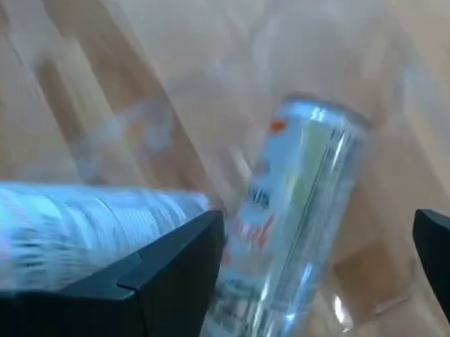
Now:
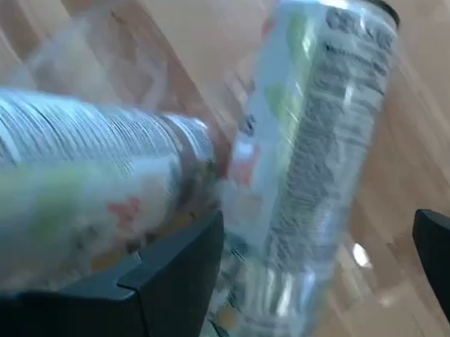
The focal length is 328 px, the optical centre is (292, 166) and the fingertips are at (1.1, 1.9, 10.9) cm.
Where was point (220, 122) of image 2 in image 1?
[221, 193]
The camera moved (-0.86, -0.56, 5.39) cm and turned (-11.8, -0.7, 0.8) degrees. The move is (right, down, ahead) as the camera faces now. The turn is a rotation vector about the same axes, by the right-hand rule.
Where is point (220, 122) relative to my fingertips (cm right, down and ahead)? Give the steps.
Same point in image 1: (221, 193)
Lens distortion: small
Corrected for the turn = (221, 193) rotated by (11.8, 0.7, -0.8) degrees = (225, 126)
Shift in x = 225 - 220 = 5 px, too small to triangulate
Estimated depth ≈ 17.7 cm
Right of the camera = (x - centre x) · depth / focal length = (220 - 292) · 17.7 / 328 = -3.9 cm
Down from the camera = (y - centre y) · depth / focal length = (122 - 166) · 17.7 / 328 = -2.4 cm
From the fingertips = (right, down, depth) - fingertips = (-3.9, -2.4, 17.7) - (1.1, 1.9, 10.9) = (-5.0, -4.3, 6.8) cm
If I closed now, would that point be between the fingertips? no
